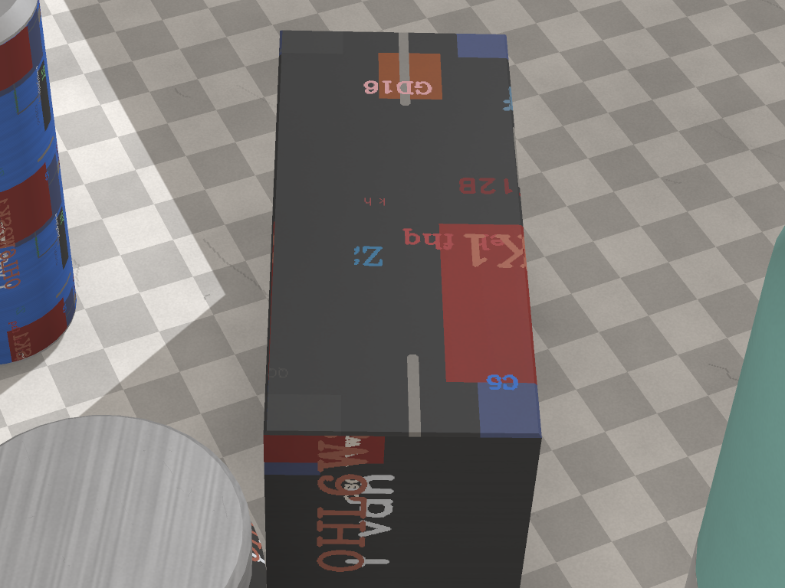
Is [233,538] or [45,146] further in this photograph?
[45,146]

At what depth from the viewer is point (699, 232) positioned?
0.661 m

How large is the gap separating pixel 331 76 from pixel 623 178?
153 mm

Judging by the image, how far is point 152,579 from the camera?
0.433 m

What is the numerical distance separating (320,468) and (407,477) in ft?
0.074

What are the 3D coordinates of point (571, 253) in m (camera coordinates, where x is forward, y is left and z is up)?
(0.651, -0.061, 0.014)

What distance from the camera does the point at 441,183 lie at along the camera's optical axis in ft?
1.753

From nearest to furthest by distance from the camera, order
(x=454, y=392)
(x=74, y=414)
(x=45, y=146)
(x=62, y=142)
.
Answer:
(x=454, y=392), (x=45, y=146), (x=74, y=414), (x=62, y=142)

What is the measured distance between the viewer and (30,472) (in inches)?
17.82

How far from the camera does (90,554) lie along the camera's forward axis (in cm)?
43.7

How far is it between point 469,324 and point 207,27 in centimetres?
27.1

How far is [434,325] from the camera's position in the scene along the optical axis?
19.57 inches

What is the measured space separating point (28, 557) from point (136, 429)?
1.73 inches

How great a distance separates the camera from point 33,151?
55.1 centimetres

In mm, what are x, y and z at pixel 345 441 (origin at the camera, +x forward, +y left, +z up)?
(473, 12, -37)

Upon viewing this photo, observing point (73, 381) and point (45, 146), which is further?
point (73, 381)

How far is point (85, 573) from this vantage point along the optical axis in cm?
43.3
